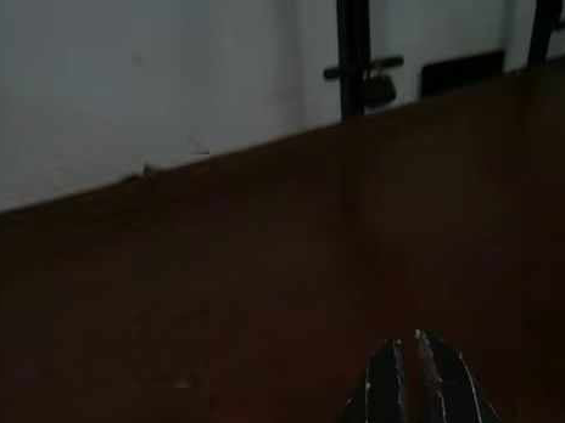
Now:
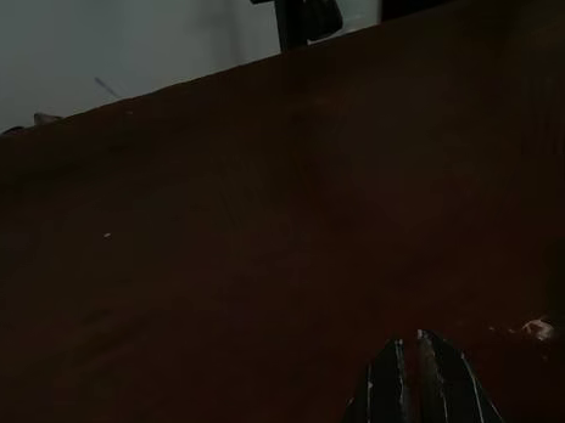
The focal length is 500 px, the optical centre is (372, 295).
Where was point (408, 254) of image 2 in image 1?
[493, 214]
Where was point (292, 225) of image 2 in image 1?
[421, 200]
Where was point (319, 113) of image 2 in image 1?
[419, 146]
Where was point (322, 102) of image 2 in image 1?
[419, 140]
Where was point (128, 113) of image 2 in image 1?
[291, 144]
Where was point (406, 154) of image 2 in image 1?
[481, 168]
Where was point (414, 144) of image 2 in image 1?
[485, 162]
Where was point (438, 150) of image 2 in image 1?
[501, 166]
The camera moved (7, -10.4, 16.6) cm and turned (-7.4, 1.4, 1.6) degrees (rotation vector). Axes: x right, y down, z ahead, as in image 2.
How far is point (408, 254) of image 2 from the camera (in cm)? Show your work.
In image 1: (493, 214)
Lens distortion: small
Without the rotation = (493, 214) rotated by (7.4, -1.4, -1.6) degrees = (480, 143)
Shift in y = 143 − 254 = -111 px
Pixels from centre = 143 − 295 = -152 px
Depth = (focal length × move down − pixels from centre × move ahead) / shift = (500 × (-10.4) − (-152) × 16.6) / (-111) = (-5200 − (-2523.2)) / (-111) = -2676.8 / (-111) = 24.1 cm
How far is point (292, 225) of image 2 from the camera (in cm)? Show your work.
In image 1: (421, 200)
Lens distortion: small
Without the rotation = (421, 200) rotated by (7.4, -1.4, -1.6) degrees = (406, 130)
Shift in x = 406 − 292 = 114 px
Pixels from centre = 406 − 372 = 34 px
Depth = (focal length × move right − pixels from centre × move ahead) / shift = (500 × 7 − 34 × 16.6) / 114 = (3500 − 564.4) / 114 = 2935.6 / 114 = 25.8 cm
